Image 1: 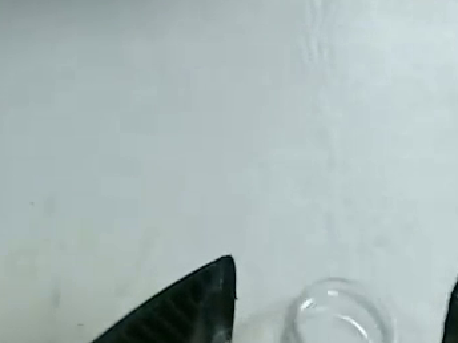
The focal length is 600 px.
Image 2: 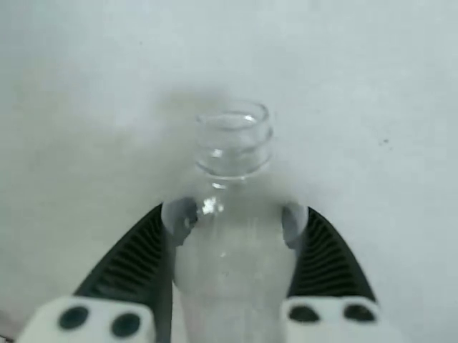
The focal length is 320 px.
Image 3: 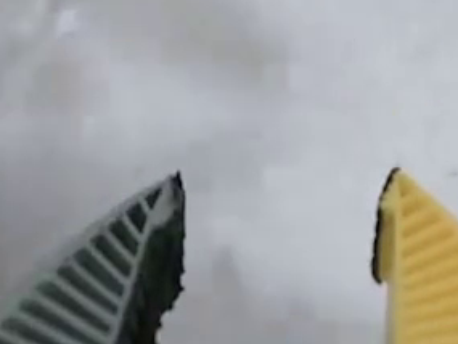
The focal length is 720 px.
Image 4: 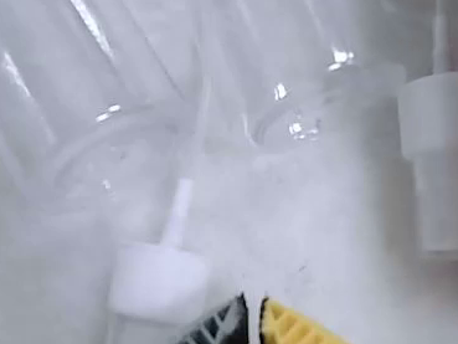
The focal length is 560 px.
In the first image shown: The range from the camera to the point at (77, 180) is 26.0 centimeters.
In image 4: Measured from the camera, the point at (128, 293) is 17.4 centimeters away.
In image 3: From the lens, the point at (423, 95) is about 14.5 centimeters away.
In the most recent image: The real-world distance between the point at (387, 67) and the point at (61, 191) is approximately 11.4 centimeters.
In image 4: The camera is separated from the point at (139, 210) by 18.7 centimeters.
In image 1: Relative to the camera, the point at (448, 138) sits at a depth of 29.5 centimeters.
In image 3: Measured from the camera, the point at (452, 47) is 13.7 centimeters away.
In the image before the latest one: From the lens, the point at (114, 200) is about 15.5 centimeters away.
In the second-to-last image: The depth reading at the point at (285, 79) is 13.8 centimeters.
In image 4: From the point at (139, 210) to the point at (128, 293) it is 2.8 centimeters.
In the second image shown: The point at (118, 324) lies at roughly 7.3 centimeters from the camera.
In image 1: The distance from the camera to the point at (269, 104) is 30.3 centimeters.
